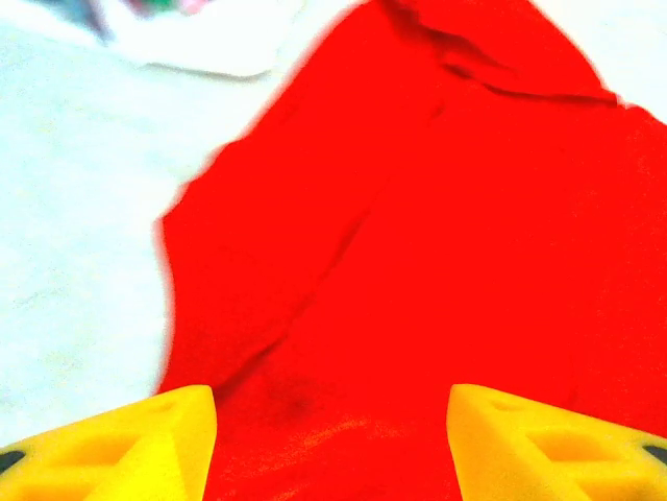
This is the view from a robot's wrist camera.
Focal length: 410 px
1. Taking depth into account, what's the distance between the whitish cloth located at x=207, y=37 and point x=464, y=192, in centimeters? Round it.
Close to 18 centimeters.
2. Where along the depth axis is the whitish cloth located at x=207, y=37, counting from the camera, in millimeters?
About 228 millimeters.
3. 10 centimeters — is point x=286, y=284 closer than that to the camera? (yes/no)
No
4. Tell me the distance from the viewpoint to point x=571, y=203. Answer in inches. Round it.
Roughly 11 inches from the viewpoint.
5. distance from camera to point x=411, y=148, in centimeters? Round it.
Somewhere near 26 centimeters.
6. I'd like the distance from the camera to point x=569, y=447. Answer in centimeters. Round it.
7 centimeters, roughly.
